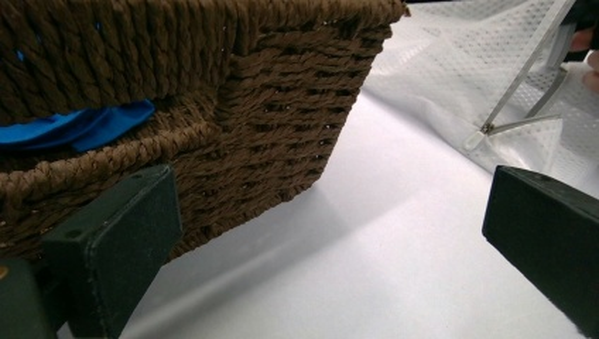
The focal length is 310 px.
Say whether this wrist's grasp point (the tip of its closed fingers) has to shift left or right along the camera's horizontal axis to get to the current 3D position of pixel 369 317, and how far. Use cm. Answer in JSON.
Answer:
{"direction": "right", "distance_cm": 2.6}

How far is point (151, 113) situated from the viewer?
0.208 m

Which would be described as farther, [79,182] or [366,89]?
[366,89]

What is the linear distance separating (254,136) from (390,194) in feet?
0.427

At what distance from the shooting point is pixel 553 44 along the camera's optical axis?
299 millimetres

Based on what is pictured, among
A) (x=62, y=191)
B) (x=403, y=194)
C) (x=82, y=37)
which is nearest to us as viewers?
(x=82, y=37)

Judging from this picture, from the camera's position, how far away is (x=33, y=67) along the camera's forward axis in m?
0.063

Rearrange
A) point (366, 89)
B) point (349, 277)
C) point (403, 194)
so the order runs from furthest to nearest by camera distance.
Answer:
point (366, 89), point (403, 194), point (349, 277)

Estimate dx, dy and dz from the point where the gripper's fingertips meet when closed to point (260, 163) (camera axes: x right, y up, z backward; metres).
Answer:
(-0.029, 0.005, -0.042)

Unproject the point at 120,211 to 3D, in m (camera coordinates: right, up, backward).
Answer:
(-0.036, -0.008, -0.062)

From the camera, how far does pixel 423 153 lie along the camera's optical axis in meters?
0.276

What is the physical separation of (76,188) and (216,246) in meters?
0.084

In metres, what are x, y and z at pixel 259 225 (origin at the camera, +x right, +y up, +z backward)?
(-0.024, -0.033, -0.182)

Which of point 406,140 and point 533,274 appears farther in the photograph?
point 406,140

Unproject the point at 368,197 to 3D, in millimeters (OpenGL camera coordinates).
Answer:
(49, -20, -220)

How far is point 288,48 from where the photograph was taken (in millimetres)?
115

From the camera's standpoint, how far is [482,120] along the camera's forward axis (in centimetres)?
28.9

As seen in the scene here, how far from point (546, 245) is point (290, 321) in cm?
11.2

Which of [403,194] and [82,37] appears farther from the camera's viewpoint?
[403,194]

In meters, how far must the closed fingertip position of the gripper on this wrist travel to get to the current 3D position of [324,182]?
0.109

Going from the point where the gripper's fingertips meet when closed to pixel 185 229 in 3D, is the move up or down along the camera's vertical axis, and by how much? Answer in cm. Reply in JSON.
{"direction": "down", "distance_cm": 2.6}

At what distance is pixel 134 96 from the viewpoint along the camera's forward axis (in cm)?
8.2

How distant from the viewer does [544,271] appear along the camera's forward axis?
0.240 feet

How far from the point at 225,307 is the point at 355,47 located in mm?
134

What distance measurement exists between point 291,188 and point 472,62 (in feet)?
0.804

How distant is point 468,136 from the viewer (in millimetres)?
290

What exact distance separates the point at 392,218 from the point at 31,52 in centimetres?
19.8
